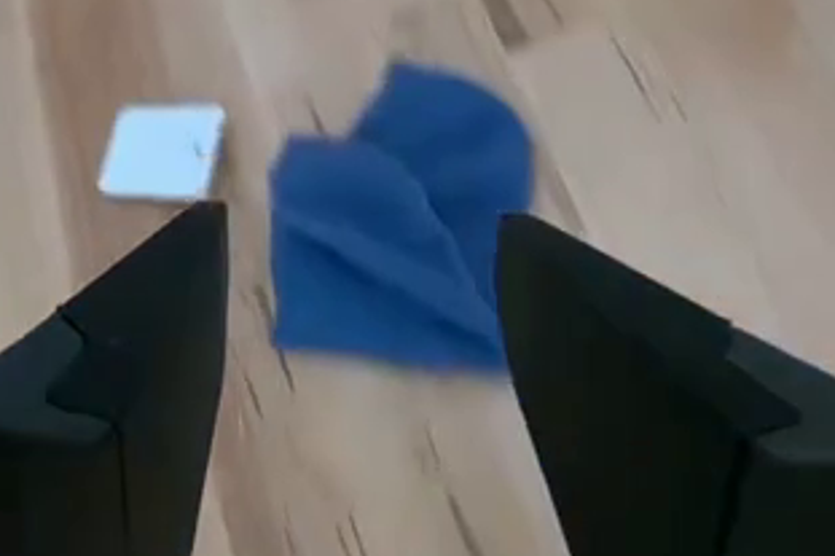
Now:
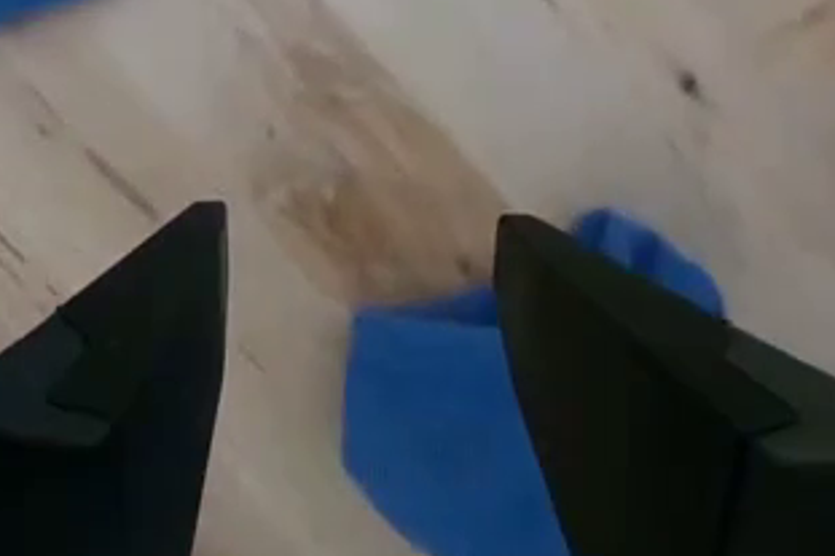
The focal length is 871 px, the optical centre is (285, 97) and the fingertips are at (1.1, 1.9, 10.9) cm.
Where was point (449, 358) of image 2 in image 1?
out of view
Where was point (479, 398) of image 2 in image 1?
out of view
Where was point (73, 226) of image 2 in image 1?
[416, 550]
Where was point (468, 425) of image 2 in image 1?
out of view
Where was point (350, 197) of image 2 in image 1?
out of view
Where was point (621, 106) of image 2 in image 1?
out of view
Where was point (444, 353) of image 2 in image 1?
out of view
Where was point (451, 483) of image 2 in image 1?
out of view
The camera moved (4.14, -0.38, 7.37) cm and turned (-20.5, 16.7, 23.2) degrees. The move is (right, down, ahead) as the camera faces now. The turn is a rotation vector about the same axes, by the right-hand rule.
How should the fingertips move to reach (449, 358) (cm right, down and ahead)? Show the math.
Match in image 1: out of view, so can't triangulate
Depth ≈ 18.6 cm
Right of the camera = (x - centre x) * depth / focal length = (449 - 285) * 18.6 / 871 = 3.5 cm
Down from the camera = (y - centre y) * depth / focal length = (358 - 97) * 18.6 / 871 = 5.6 cm
From the fingertips = (right, down, depth) - fingertips = (3.5, 5.6, 18.6) - (1.1, 1.9, 10.9) = (2.4, 3.7, 7.7) cm
If I closed now, would that point be between the fingertips? no
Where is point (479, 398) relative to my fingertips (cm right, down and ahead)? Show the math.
Match in image 1: out of view, so can't triangulate
Depth ≈ 18.6 cm
Right of the camera = (x - centre x) * depth / focal length = (479 - 285) * 18.6 / 871 = 4.1 cm
Down from the camera = (y - centre y) * depth / focal length = (398 - 97) * 18.6 / 871 = 6.4 cm
From the fingertips = (right, down, depth) - fingertips = (4.1, 6.4, 18.6) - (1.1, 1.9, 10.9) = (3.0, 4.5, 7.7) cm
If I closed now, would that point be between the fingertips? no
